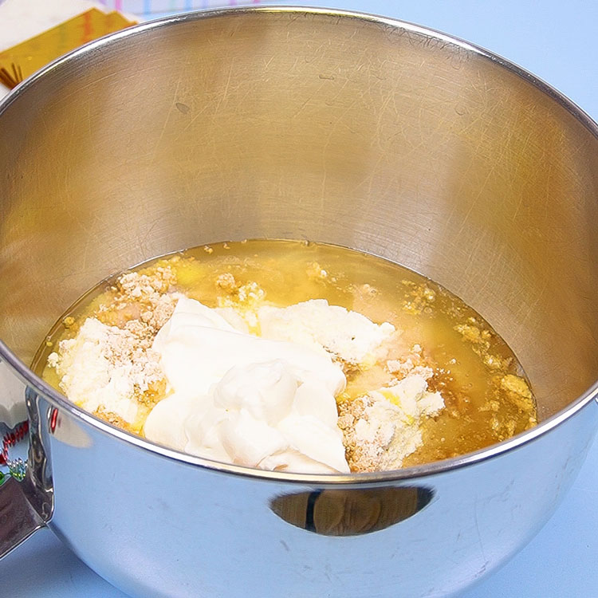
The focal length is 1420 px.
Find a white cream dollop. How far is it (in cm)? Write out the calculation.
Pixel: (245, 396)
Edge pixels: (153, 348), (343, 446)
Size in pixels = sqrt((343 - 153)**2 + (446 - 348)**2) = 214 px
Physical size ~ 7.0 cm
Depth = focal length * physical size / size in pixels = 1420 * 7.0 / 214 = 46.4 cm
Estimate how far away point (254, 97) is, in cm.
55.5
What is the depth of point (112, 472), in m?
0.377
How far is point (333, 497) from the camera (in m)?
0.366
